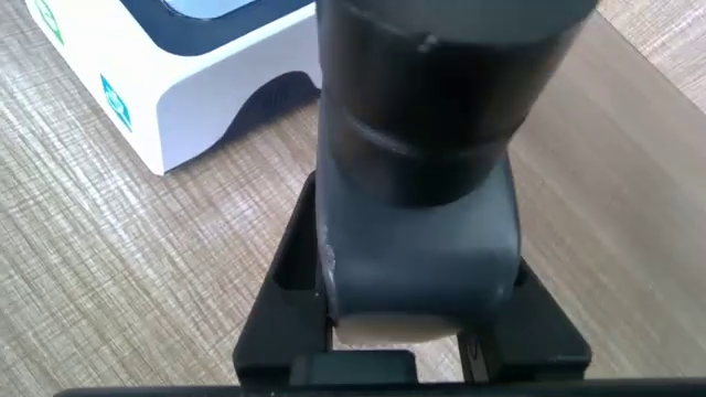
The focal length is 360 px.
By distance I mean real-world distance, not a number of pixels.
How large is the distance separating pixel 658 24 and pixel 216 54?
1.281ft

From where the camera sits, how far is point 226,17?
117 mm

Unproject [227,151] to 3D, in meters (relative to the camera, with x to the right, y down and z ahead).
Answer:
(-0.056, -0.021, 0.165)

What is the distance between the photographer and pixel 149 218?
0.485ft

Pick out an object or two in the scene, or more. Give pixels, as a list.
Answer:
- dark bottle (419, 199)

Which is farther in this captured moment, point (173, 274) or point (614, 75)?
point (614, 75)

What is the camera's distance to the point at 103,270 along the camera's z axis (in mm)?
136

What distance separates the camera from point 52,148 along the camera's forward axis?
0.15 meters

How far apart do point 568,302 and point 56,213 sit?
252mm

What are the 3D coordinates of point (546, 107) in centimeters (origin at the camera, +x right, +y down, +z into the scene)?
(14.6, -6.7, 26.6)

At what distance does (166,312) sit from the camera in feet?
0.45

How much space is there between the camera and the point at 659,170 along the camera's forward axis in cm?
28.1

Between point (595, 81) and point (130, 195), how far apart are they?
349 millimetres

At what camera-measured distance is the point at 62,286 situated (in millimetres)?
130

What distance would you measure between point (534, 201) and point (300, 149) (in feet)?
0.49

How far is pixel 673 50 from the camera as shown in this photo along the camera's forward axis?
1.044 ft

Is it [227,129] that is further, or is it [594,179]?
[594,179]

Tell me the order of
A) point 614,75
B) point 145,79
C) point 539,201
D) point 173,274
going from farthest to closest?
point 614,75 > point 539,201 > point 173,274 > point 145,79
